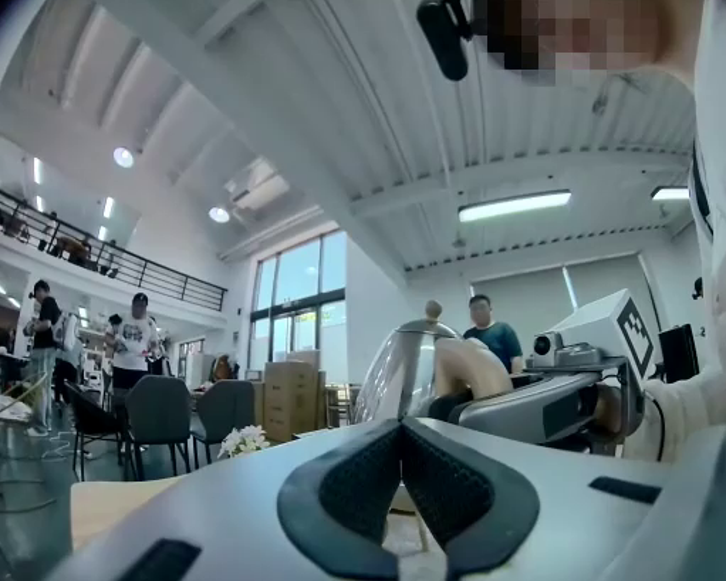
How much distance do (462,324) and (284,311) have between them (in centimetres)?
415.8

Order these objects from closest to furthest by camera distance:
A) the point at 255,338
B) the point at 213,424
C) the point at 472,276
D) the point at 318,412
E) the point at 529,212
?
the point at 213,424 < the point at 529,212 < the point at 318,412 < the point at 472,276 < the point at 255,338

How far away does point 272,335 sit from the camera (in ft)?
17.260

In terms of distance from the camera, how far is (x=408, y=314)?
403.9 centimetres

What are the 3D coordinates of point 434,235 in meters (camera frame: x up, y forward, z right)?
(0.858, 3.106, 1.059)

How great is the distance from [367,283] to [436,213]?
2.289 metres

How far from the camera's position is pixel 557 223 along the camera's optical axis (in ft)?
8.671

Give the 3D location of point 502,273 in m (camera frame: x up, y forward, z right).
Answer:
(0.364, 3.484, 2.556)

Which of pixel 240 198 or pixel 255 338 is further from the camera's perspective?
pixel 255 338

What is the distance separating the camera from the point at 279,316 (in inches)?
211.66

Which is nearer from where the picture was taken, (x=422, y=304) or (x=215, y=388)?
(x=215, y=388)

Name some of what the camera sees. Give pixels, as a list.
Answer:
- kettle (394, 365)

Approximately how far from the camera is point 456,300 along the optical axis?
12.259 ft

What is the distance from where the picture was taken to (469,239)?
3208mm

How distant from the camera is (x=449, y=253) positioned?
3614mm

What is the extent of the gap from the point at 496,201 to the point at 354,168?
152.3 centimetres

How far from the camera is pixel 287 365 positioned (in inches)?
106.48

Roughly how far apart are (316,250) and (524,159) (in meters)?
4.841
